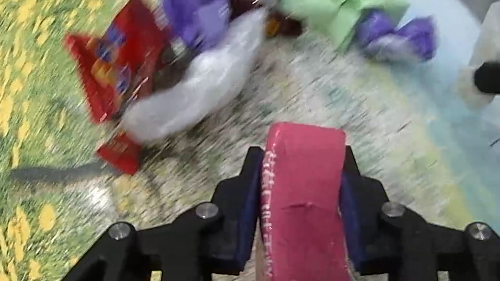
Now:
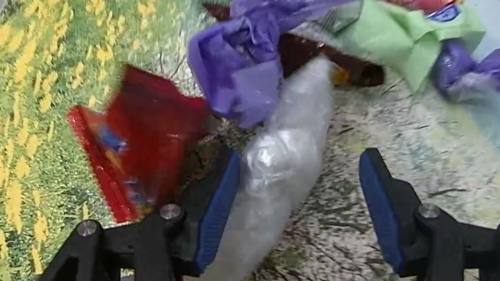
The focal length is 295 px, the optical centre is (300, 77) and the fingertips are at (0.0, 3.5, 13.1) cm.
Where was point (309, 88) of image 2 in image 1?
[247, 28]
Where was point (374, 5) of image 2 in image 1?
out of view
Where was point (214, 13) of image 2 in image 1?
out of view
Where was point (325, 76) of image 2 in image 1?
[260, 23]
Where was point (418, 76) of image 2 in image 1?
[341, 34]
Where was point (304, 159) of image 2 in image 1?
[229, 70]
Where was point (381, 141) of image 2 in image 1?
[302, 79]
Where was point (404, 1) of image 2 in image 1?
out of view
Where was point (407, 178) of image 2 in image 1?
[321, 113]
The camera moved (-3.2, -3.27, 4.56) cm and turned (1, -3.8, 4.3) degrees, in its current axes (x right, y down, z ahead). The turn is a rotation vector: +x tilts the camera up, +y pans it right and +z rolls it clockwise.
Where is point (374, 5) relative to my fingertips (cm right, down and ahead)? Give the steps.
Same point in image 1: out of view, so can't triangulate
Depth by eye ≈ 18.9 cm
Right of the camera ≈ 4.9 cm
Down from the camera ≈ -4.8 cm
Offset = (right, down, depth) - fingertips = (4.9, -4.8, 18.9) - (0.0, 3.5, 13.1) = (4.9, -8.3, 5.8) cm
Between the fingers? no
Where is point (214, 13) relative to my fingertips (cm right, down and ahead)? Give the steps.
Same point in image 1: out of view, so can't triangulate
Depth by eye ≈ 16.8 cm
Right of the camera ≈ -5.1 cm
Down from the camera ≈ -3.8 cm
Offset = (right, down, depth) - fingertips = (-5.1, -3.8, 16.8) - (0.0, 3.5, 13.1) = (-5.1, -7.3, 3.7) cm
Between the fingers? no
